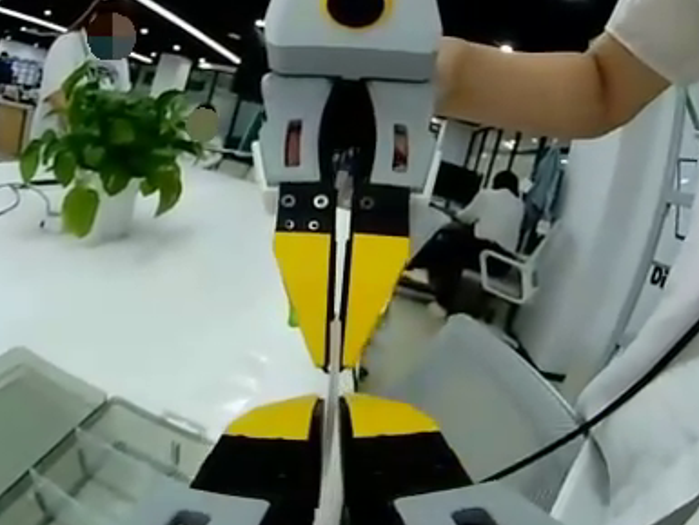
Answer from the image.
Seen from the camera, the spot at pixel <434, 48> lies at a depth of fourteen centimetres.
The scene depth at the spot at pixel <551, 168> is two hundred fifty-five centimetres.
The range from the camera to the spot at pixel <284, 311> is fifty-eight centimetres.
Of the spot at pixel <398, 249> and the spot at pixel <71, 346>, the camera is farther from the spot at pixel <71, 346>.
The scene depth at the spot at pixel <39, 422> is nineteen centimetres.
